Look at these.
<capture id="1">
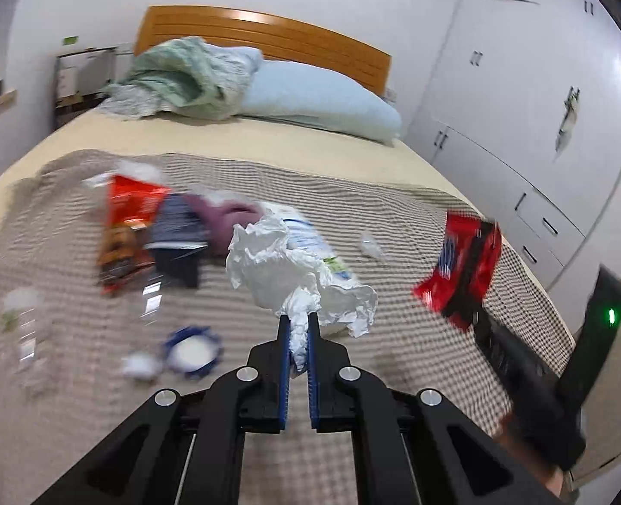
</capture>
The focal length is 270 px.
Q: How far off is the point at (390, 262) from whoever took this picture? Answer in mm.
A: The point at (390, 262) lies at roughly 487 millimetres from the camera.
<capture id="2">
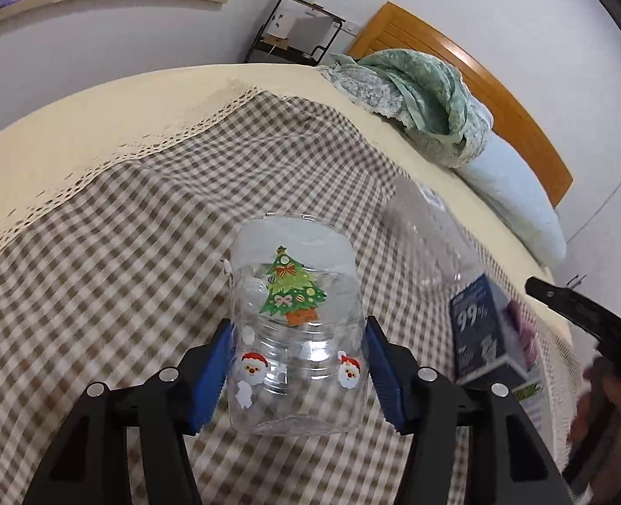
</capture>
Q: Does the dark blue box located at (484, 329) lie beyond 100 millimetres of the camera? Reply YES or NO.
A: YES
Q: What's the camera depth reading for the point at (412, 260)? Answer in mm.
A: The distance between the lens and the point at (412, 260) is 278 millimetres.
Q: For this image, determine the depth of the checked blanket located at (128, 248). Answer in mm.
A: As far as I can tell, the checked blanket located at (128, 248) is 142 millimetres from the camera.
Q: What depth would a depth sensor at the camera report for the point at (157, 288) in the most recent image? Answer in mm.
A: The estimated depth of the point at (157, 288) in the most recent image from the camera is 138 millimetres.
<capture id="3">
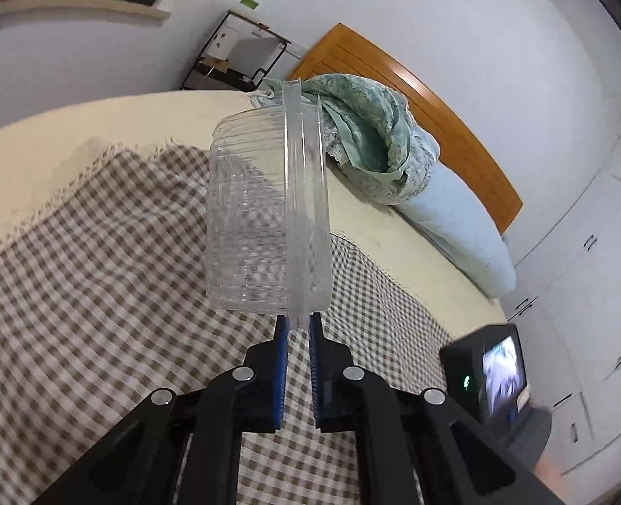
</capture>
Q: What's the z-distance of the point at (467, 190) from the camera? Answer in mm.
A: The distance between the lens and the point at (467, 190) is 1046 millimetres.
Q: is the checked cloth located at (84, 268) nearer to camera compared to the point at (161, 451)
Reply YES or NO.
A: NO
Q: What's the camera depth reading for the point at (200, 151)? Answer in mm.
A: The range from the camera to the point at (200, 151) is 275 millimetres.
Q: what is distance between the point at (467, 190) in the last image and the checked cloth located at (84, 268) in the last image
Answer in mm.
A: Straight-line distance, the point at (467, 190) in the last image to the checked cloth located at (84, 268) in the last image: 1295 millimetres.
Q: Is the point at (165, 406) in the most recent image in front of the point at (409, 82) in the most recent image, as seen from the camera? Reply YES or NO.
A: YES
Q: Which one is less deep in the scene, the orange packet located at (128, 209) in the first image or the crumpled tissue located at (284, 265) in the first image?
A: Looking at the orange packet located at (128, 209) in the first image and the crumpled tissue located at (284, 265) in the first image, what sits nearer the lens is the crumpled tissue.
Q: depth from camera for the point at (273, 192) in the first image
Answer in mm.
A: From where the picture was taken, the point at (273, 192) in the first image is about 555 millimetres away.
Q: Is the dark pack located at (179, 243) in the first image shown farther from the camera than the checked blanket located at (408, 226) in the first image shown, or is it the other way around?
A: Of the dark pack located at (179, 243) in the first image shown and the checked blanket located at (408, 226) in the first image shown, the one with the larger depth is the checked blanket.
